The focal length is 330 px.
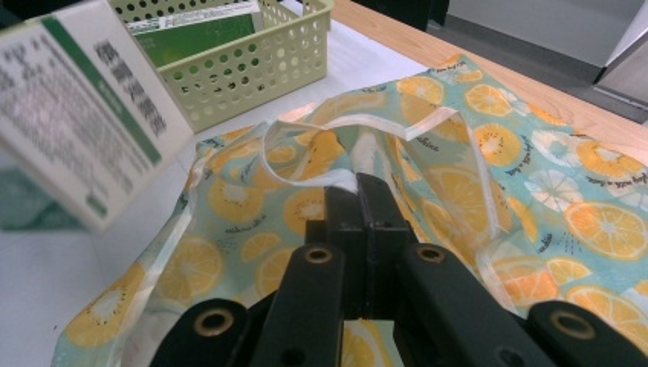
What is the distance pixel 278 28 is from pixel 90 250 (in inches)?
10.18

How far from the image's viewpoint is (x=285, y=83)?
37.6cm

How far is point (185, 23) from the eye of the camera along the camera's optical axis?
0.312 meters

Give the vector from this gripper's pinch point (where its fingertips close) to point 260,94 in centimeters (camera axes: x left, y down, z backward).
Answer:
(7.8, -10.5, -25.4)

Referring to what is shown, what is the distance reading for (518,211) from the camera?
265 mm

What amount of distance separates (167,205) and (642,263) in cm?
36.7

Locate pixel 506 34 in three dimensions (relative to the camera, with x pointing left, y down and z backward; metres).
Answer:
(-0.863, -0.699, -1.552)

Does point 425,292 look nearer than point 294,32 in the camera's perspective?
Yes

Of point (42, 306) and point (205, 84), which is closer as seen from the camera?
point (42, 306)

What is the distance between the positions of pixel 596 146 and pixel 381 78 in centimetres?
22.5

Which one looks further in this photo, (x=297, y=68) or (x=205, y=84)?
(x=297, y=68)

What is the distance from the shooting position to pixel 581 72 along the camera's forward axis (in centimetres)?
137.9

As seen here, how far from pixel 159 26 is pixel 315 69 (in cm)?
16.5

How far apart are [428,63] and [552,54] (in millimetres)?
1368

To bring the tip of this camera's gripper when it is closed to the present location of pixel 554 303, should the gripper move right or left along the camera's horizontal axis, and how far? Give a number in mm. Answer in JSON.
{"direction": "right", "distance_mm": 32}

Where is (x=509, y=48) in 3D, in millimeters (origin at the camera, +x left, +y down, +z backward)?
(-885, -640, -1566)

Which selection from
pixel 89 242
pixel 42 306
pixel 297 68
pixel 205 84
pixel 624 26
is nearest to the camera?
pixel 42 306

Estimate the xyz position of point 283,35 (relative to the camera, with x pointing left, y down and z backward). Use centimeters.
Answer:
(4.0, -14.8, -33.4)

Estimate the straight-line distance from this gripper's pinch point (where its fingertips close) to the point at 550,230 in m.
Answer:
0.218

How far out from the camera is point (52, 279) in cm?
25.3

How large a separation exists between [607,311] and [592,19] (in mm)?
1537

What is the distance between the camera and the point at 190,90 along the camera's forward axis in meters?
0.316

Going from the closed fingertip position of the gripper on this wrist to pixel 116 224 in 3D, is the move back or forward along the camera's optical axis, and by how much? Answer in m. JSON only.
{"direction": "forward", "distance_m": 0.171}

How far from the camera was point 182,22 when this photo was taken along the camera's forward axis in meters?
0.316

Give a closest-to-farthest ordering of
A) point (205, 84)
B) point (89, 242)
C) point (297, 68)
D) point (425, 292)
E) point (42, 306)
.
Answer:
point (425, 292) < point (42, 306) < point (89, 242) < point (205, 84) < point (297, 68)

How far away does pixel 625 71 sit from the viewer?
4.575 feet

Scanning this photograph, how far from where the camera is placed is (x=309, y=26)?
0.345m
